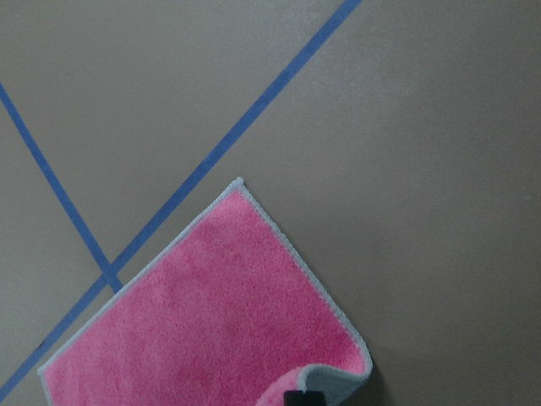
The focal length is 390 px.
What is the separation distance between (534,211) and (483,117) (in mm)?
59

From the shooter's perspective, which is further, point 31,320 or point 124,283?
point 31,320

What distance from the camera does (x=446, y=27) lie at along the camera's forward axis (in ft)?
0.789

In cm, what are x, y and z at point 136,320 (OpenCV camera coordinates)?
(-10.1, 9.0, 29.3)

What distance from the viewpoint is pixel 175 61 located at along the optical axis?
0.324 metres

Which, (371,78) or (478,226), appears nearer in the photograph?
(478,226)

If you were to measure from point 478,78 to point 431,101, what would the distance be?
0.028 meters

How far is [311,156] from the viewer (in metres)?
0.262

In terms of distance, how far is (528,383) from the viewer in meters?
0.196

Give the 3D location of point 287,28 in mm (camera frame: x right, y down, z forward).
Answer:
(13, -127, 286)

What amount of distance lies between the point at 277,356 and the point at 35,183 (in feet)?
0.935

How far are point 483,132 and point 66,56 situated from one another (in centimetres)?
37.4

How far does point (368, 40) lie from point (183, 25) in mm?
160

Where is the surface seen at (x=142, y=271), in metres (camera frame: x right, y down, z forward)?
(-0.098, 0.054, 0.299)

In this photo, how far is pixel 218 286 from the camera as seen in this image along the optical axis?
27.1 centimetres

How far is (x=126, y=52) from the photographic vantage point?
1.147 ft

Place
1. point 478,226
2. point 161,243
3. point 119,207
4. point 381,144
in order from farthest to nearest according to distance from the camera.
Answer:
point 119,207
point 161,243
point 381,144
point 478,226

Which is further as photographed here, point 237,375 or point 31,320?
point 31,320

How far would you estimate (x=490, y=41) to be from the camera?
229 millimetres

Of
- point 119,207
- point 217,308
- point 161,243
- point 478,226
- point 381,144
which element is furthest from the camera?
point 119,207

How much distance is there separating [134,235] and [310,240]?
0.480 ft

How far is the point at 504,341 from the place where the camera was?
20.3 centimetres

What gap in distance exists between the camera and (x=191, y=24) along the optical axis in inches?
12.75
